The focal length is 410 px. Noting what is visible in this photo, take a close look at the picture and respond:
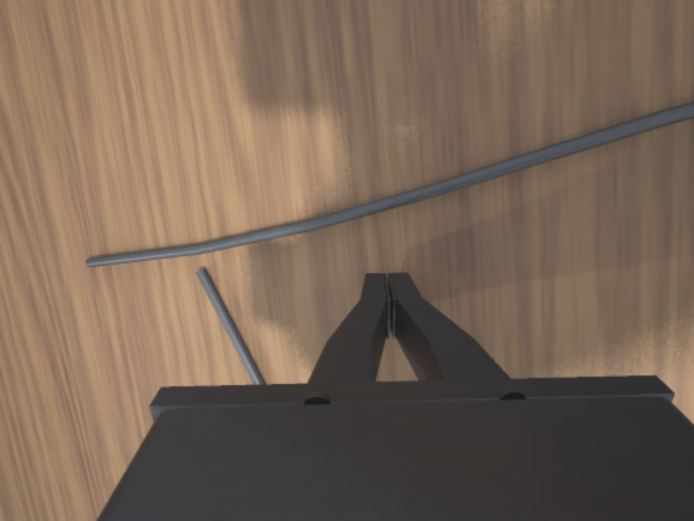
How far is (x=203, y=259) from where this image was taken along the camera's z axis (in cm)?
16.0

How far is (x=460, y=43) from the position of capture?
0.115 m

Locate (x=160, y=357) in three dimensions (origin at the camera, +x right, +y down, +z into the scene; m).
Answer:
(-0.079, 0.041, 0.177)

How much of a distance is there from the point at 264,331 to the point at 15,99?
0.146m

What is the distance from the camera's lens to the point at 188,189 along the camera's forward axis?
0.513ft

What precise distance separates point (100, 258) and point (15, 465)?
0.148 meters

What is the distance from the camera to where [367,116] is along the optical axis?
0.128 m

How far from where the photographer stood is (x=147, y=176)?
0.532ft

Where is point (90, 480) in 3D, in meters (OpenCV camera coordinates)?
(-0.128, 0.110, 0.208)

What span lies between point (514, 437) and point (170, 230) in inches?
5.69

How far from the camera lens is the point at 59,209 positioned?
0.597 feet

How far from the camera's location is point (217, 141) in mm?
148

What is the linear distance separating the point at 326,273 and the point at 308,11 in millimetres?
83

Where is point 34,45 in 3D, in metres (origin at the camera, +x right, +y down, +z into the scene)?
(-0.125, -0.086, 0.170)

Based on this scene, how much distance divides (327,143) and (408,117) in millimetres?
27

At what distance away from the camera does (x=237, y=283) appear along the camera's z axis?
0.156 meters

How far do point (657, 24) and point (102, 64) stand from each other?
0.180 m

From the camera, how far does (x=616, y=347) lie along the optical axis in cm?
11.4
